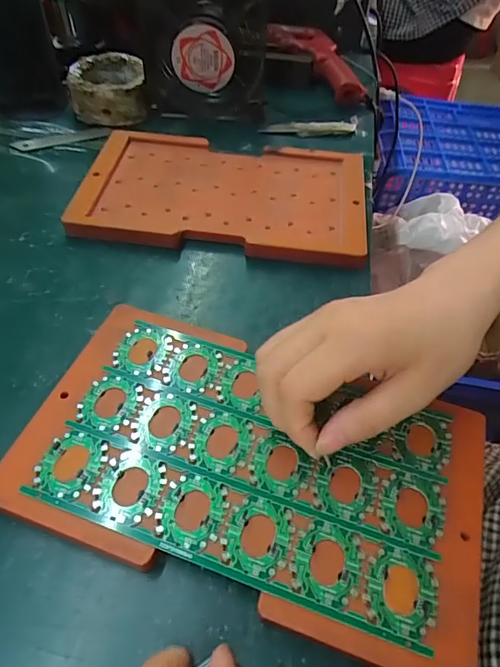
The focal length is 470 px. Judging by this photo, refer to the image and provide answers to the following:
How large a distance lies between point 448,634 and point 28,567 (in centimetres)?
19.4

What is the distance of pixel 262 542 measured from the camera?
8.82 inches

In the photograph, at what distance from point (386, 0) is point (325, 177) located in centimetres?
104.7

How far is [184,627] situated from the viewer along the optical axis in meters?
0.21

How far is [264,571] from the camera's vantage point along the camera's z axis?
214 mm

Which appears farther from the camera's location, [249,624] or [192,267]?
[192,267]

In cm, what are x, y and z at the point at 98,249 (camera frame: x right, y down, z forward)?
(-11.8, -6.5, 36.5)

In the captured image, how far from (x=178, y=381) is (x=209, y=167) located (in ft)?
0.76

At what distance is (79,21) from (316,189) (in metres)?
0.38

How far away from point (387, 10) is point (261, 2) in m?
0.98

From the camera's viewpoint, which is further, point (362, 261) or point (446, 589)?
point (362, 261)

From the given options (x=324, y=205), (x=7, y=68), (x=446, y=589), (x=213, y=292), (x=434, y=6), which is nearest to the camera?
(x=446, y=589)

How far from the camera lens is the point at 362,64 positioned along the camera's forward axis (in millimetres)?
600

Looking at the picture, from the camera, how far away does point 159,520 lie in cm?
22.7

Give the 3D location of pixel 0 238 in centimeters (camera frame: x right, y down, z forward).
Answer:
(-19.8, -7.6, 37.0)

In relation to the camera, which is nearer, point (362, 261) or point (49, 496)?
point (49, 496)

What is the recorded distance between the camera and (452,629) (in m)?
0.20

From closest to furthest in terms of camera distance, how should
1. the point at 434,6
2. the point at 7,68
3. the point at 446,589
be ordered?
1. the point at 446,589
2. the point at 7,68
3. the point at 434,6

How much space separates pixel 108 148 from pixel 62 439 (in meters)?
0.29

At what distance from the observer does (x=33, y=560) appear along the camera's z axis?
226 millimetres

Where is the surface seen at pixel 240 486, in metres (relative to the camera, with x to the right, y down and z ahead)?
(-0.005, 0.079, 0.239)

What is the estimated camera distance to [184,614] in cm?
21.7

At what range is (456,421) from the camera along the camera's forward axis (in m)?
0.27
